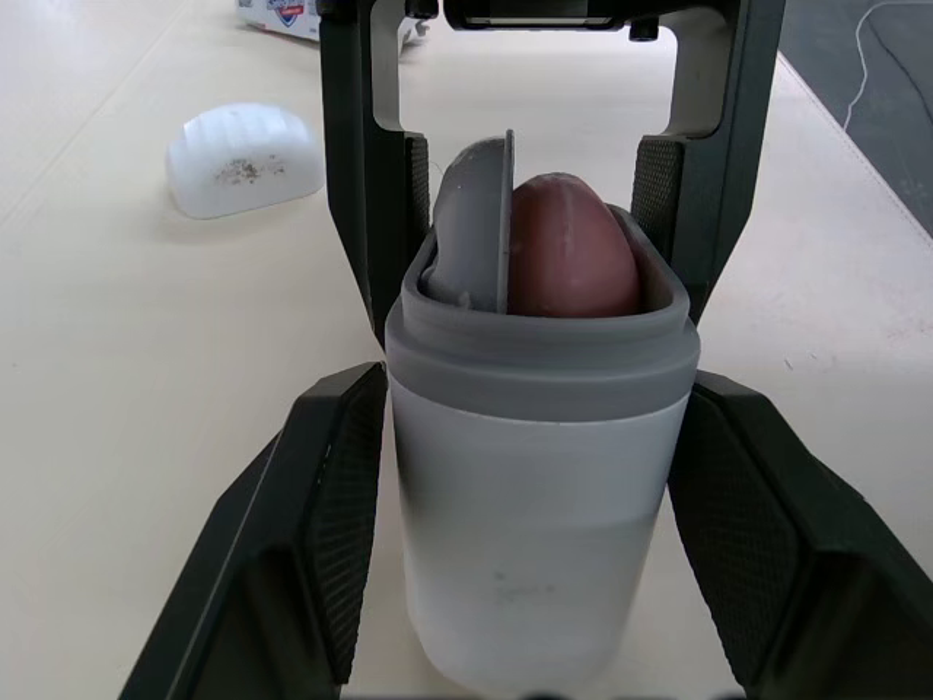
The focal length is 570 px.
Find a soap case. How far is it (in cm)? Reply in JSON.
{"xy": [532, 496], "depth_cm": 7.4}
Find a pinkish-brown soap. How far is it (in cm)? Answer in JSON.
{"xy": [569, 239], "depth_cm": 7.9}
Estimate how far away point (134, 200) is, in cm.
24.0
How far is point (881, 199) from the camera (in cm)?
24.8
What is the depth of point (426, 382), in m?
0.073
